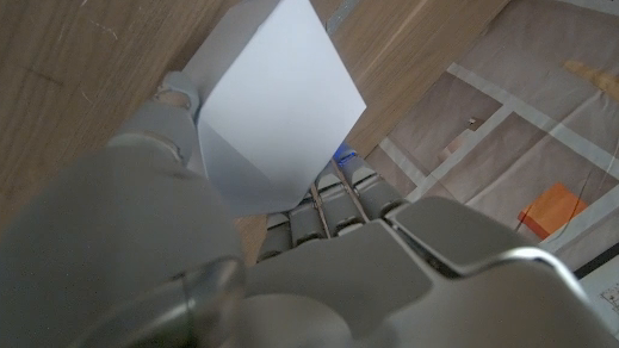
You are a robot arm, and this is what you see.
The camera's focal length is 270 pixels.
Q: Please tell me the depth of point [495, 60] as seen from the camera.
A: 44.0 centimetres.
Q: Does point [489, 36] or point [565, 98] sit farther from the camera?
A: Point [489, 36].
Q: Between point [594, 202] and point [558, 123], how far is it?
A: 10.1 centimetres.
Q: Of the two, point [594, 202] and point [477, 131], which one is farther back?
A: Point [477, 131].
